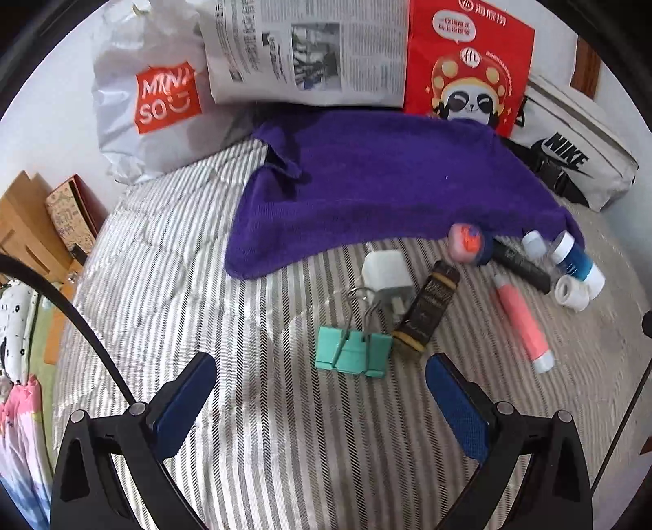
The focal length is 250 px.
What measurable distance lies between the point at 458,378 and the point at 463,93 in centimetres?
39.6

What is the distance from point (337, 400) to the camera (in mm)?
133

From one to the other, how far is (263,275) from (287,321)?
0.137ft

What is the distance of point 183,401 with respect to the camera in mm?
74

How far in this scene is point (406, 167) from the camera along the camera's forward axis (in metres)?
0.25

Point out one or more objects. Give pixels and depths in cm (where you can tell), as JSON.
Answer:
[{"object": "pink tube", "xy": [524, 326], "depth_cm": 13.9}, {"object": "blue-and-white bottle", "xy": [577, 261]}, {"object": "striped bedspread", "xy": [204, 285], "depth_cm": 18.0}, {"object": "black pen-like stick", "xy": [522, 265], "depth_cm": 16.9}, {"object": "small white jar", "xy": [573, 294]}, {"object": "teal binder clip", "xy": [353, 353], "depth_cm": 13.7}]

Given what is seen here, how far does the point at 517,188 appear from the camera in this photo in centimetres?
24.0

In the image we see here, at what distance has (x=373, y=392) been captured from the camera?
0.442 ft

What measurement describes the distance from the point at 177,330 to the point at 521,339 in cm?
25.9

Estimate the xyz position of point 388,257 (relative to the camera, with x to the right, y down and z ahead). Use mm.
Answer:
(42, -16, 156)

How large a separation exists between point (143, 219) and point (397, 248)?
10.91 inches

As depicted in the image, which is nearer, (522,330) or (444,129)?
(522,330)

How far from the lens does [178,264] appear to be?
7.62 inches

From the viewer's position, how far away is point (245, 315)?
6.49 inches

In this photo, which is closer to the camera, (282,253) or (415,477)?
(415,477)

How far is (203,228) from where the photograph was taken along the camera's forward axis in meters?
0.21

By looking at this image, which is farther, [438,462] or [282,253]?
[282,253]

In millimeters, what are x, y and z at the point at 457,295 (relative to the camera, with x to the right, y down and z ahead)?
(102, 10, 167)
